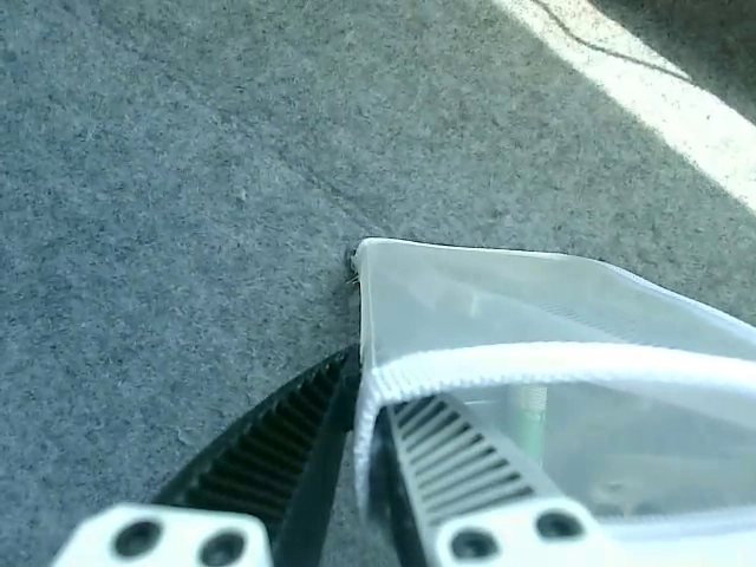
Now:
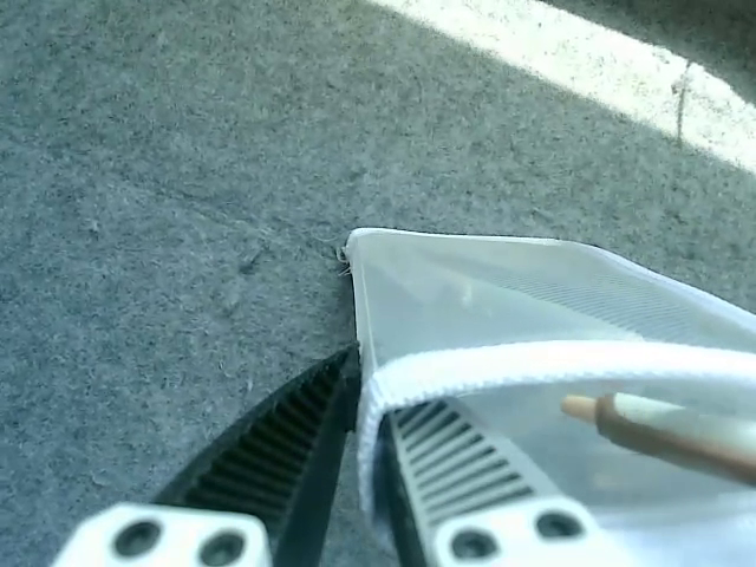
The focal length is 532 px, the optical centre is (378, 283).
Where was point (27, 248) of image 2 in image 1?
[176, 199]
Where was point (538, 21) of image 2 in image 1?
[708, 113]
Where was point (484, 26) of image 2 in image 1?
[656, 104]
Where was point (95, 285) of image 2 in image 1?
[229, 251]
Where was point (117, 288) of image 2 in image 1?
[248, 260]
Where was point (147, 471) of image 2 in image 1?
hidden
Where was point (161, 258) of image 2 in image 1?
[296, 242]
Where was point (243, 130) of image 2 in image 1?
[403, 143]
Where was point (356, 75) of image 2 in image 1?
[522, 118]
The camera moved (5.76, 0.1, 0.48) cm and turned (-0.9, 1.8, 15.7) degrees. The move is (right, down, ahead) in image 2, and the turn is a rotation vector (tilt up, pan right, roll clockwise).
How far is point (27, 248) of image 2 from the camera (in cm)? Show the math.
Match in image 1: (176, 199)
Lens distortion: small
With the camera's turn undone = (176, 199) rotated by (0.9, -1.8, -15.7) degrees = (140, 250)
Disparity in x = 140 - 27 = 113 px
Pixels from centre = 140 - 378 = -238 px
Depth = (focal length * move right - pixels from centre * move ahead) / disparity = (532 * 5.76 - (-238) * 0.48) / 113 = (3064.32 - (-114.24)) / 113 = 3178.56 / 113 = 28.1 cm
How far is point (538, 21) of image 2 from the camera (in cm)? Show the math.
Match in image 1: (708, 113)
Lens distortion: small
With the camera's turn undone = (708, 113) rotated by (0.9, -1.8, -15.7) degrees = (629, 27)
Disparity in x = 629 - 538 = 91 px
Pixels from centre = 629 - 378 = 251 px
Depth = (focal length * move right - pixels from centre * move ahead) / disparity = (532 * 5.76 - 251 * 0.48) / 91 = (3064.32 - 120.48) / 91 = 2943.84 / 91 = 32.3 cm
